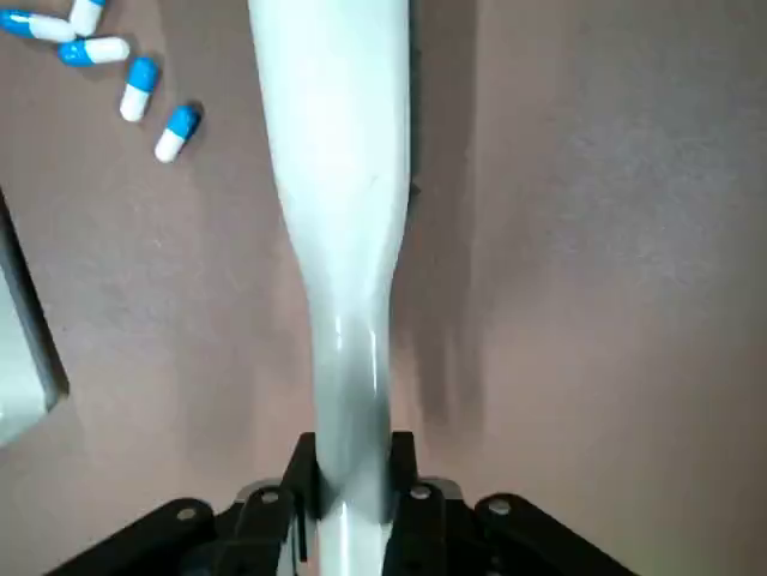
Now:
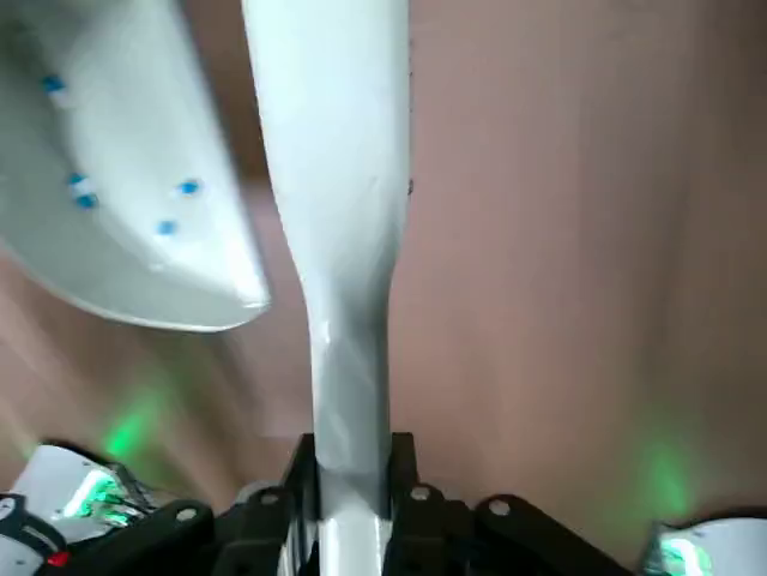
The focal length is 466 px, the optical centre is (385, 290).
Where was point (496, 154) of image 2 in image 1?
[571, 191]
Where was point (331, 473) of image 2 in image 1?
moved
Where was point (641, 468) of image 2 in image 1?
out of view
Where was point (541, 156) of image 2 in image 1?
[646, 196]
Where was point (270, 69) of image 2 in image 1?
moved
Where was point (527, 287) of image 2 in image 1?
[594, 435]
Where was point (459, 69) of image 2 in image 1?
[522, 18]
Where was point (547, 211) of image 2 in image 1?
[643, 297]
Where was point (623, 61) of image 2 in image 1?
out of view
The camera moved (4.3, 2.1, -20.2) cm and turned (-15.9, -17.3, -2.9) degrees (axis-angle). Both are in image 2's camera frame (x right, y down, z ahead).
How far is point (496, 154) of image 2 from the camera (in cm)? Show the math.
Match in image 1: (571, 191)
Lens distortion: small
Corrected for the turn = (571, 191) rotated by (15.9, 17.3, 2.9) degrees = (813, 21)
Disparity in x = 813 - 496 = 317 px
Pixels from centre = 813 - 385 = 428 px
Depth = (focal length * move right - pixels from centre * move ahead) / disparity = (466 * 4.3 - 428 * (-20.2)) / 317 = (2003.8 - (-8645.6)) / 317 = 10649.4 / 317 = 33.6 cm
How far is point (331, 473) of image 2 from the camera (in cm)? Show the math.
Match in image 1: it moved, so can't triangulate
Depth by eye ~ 12.8 cm
